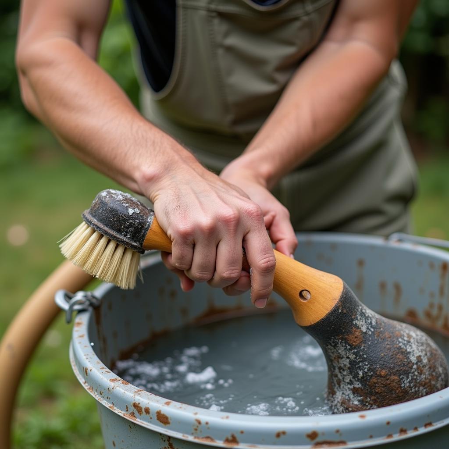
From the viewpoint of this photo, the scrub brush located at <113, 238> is 0.762 meters away.
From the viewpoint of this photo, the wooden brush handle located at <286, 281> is 0.788 meters away.
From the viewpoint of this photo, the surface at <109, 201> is 0.760 meters away.
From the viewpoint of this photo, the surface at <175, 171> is 0.802 meters away.
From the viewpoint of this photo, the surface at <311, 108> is 0.933 meters away.
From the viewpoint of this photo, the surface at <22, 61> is 0.948 meters away.
